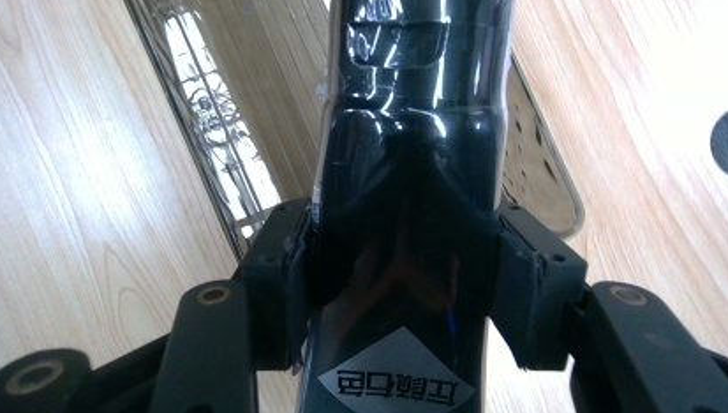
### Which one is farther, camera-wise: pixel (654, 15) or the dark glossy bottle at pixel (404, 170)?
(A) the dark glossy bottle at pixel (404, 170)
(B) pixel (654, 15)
B

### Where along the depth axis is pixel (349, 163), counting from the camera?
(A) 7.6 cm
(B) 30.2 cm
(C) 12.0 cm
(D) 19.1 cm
A

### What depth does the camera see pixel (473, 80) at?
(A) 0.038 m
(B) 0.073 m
B

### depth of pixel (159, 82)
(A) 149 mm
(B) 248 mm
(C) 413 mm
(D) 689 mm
B

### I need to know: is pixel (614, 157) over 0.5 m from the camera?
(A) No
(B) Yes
A

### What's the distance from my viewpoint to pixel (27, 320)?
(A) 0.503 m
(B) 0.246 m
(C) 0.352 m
B

